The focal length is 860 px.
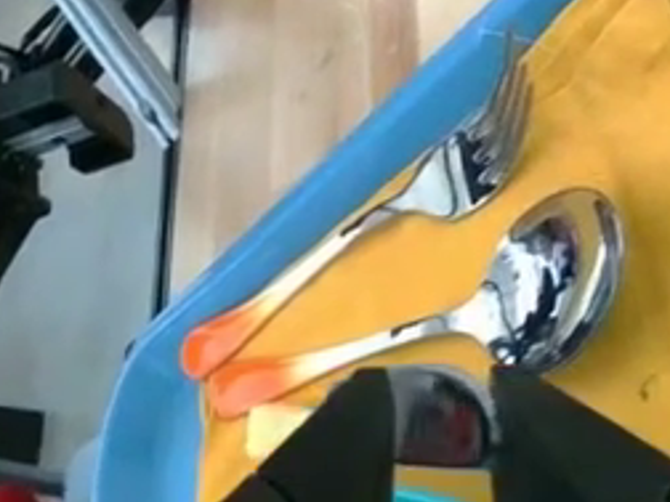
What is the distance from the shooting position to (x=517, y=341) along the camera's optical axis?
197mm

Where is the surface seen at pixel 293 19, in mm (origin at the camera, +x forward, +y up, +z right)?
(375, 101, -18)

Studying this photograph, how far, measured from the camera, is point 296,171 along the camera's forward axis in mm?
343

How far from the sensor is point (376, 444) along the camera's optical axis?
0.081 metres

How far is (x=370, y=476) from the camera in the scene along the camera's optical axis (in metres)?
0.073

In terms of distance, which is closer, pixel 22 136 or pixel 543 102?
pixel 543 102

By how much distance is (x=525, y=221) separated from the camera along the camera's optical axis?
195 mm

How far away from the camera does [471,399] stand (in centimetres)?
10.5

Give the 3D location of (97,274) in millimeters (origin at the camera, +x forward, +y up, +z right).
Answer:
(2936, -82, -809)

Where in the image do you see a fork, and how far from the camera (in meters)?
(461, 155), 0.235 meters

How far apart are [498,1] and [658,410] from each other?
11.4 cm

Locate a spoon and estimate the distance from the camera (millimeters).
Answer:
(541, 288), 185 millimeters

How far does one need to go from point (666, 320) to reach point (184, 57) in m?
0.360

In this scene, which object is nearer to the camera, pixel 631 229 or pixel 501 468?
pixel 501 468

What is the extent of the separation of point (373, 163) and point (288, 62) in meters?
0.122

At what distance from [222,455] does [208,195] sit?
0.139 metres

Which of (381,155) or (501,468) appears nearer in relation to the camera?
(501,468)

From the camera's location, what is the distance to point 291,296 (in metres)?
0.295

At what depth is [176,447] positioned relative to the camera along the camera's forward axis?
0.369m
